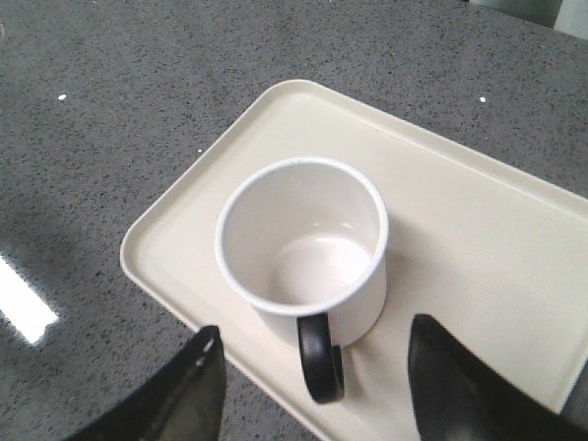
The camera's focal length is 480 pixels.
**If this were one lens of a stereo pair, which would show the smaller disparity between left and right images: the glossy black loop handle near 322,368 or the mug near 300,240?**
the mug

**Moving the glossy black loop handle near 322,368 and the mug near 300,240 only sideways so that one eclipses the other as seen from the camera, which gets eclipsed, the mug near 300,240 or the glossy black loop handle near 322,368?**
the mug

